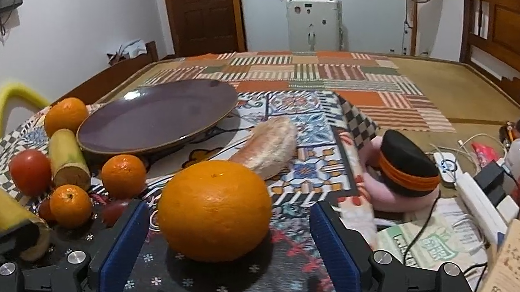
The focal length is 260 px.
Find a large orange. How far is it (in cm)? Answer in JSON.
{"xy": [215, 216], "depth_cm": 11.8}
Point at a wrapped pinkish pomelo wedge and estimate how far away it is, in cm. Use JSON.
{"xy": [269, 151], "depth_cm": 19.7}
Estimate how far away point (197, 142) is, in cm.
26.5
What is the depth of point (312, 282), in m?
0.121
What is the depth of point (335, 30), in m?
1.524
